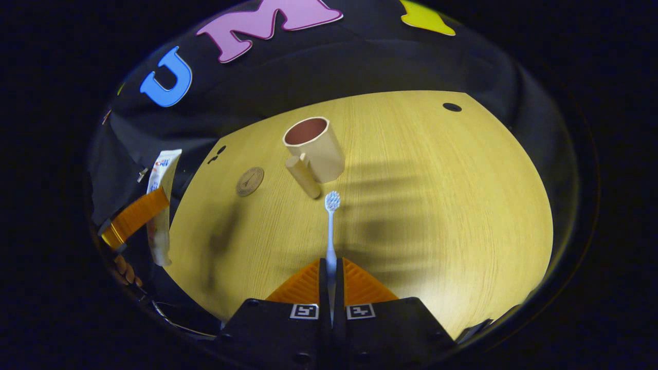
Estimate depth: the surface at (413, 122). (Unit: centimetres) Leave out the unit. 32.7
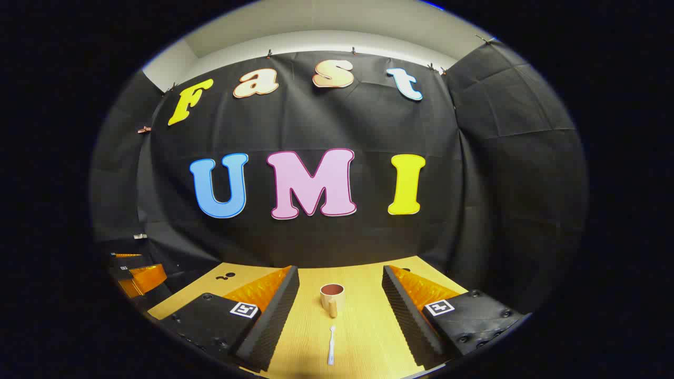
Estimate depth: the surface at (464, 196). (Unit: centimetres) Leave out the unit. 56.6
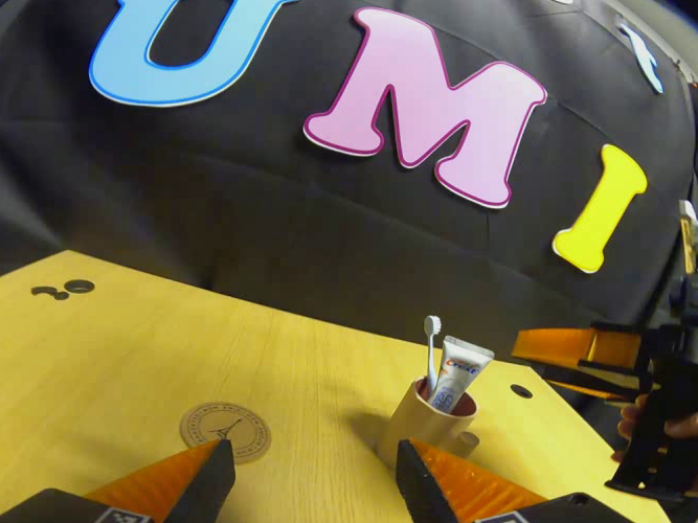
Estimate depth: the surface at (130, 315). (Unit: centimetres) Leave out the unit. 38.9
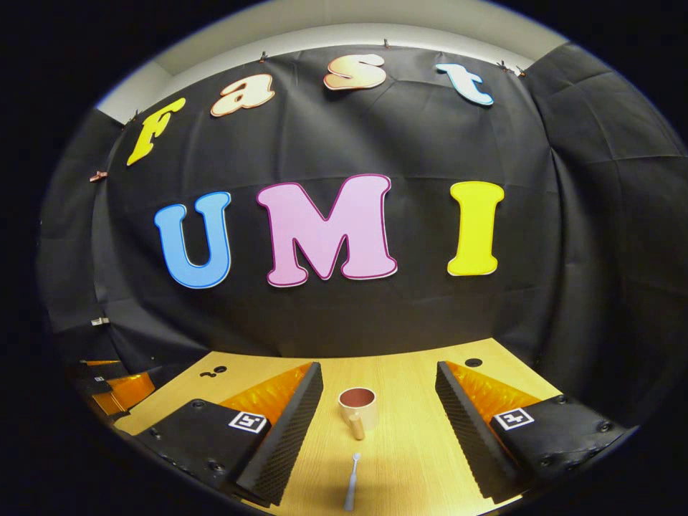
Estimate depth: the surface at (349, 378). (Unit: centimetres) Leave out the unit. 42.3
